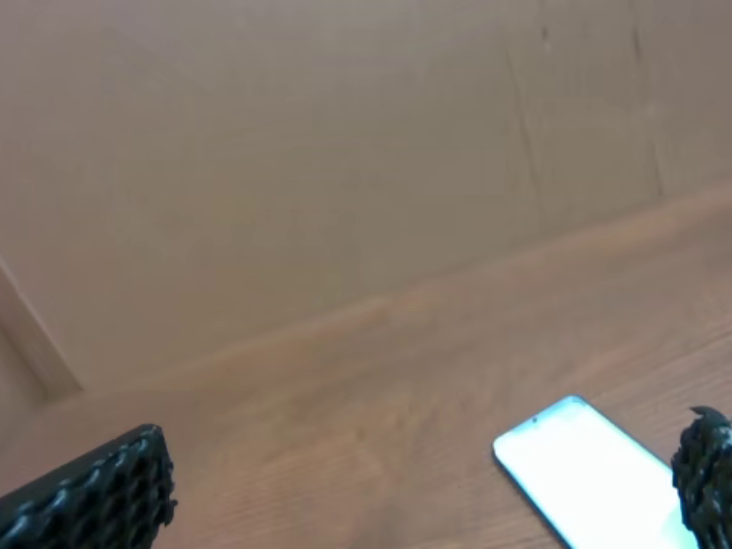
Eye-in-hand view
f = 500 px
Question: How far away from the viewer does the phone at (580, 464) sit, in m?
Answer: 0.294 m

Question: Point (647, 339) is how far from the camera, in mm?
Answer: 380 mm

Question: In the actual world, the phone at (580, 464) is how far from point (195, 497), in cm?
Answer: 31.1 cm

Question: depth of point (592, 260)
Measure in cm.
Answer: 52.4 cm

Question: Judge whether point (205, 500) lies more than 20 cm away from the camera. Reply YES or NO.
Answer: YES

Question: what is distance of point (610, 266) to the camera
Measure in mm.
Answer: 500 mm

